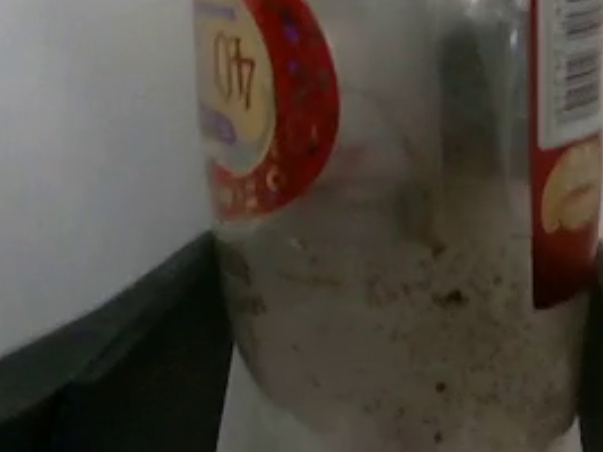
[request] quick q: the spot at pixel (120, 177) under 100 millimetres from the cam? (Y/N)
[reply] N
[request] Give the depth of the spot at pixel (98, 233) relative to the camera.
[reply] ~15.4 centimetres
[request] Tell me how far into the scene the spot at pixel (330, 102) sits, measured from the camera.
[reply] ~10.6 centimetres
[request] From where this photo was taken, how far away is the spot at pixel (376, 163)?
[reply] ~10.8 centimetres
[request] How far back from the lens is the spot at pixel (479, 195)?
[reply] ~10.9 centimetres
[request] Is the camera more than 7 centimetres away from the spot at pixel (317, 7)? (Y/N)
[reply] Y
